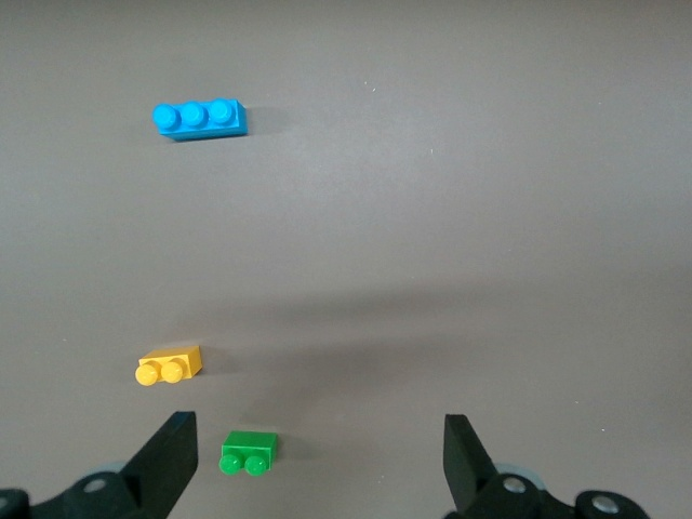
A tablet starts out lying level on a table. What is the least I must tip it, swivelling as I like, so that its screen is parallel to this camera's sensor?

About 6°

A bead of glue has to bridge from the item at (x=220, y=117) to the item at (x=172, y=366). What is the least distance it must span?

About 9.9 inches

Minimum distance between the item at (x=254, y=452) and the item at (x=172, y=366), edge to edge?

About 3.7 inches

